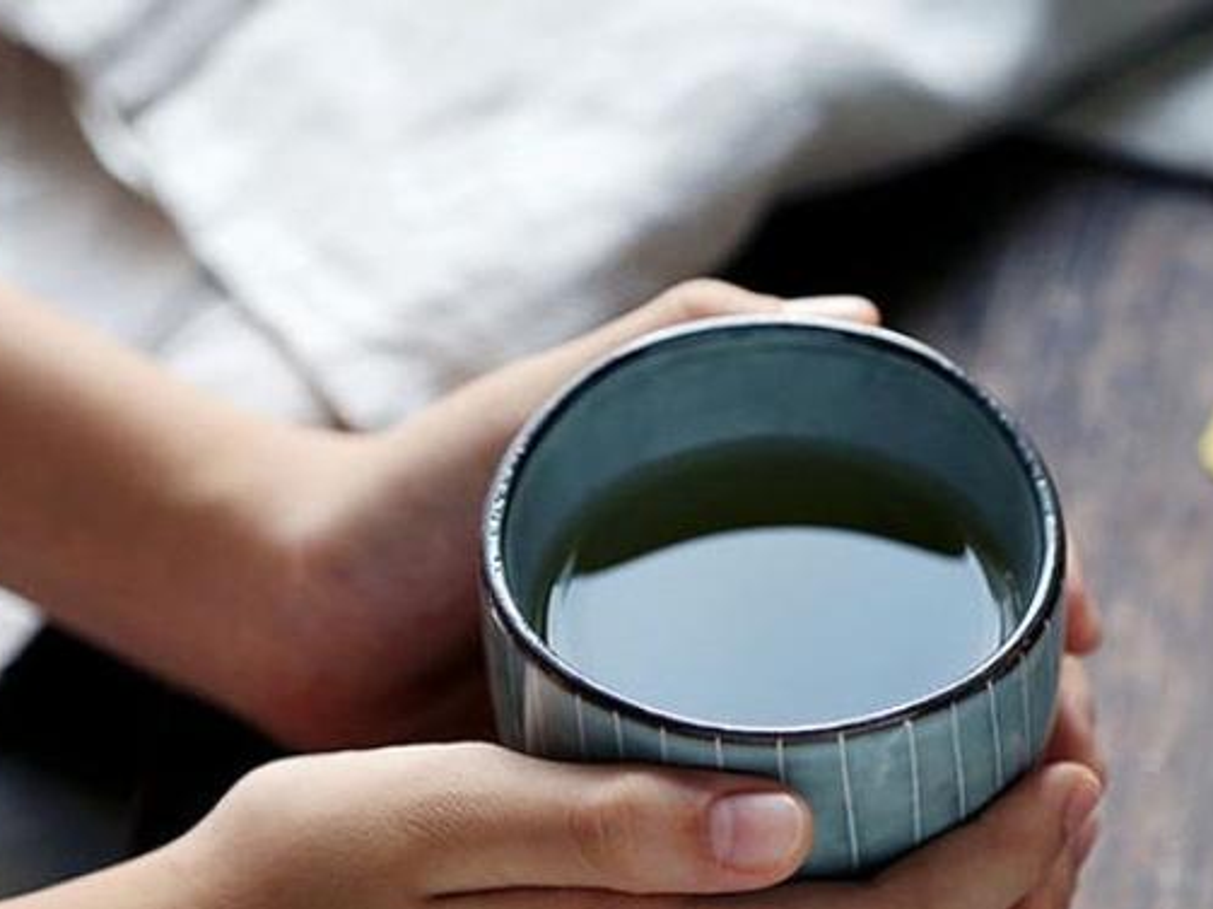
**Question:** The cup rim seen at x=770, y=734 is how far from the camera? A rough figure will do.
**Answer:** 52 centimetres.

**Question:** Ignore everything else; how wide is the cup rim seen at x=770, y=734? A rough figure will do.
**Answer:** 8 centimetres.

**Question:** More than 20 centimetres wide: is that true of the blue glazed cup seen at x=825, y=403? Answer yes or no.
**Answer:** No.

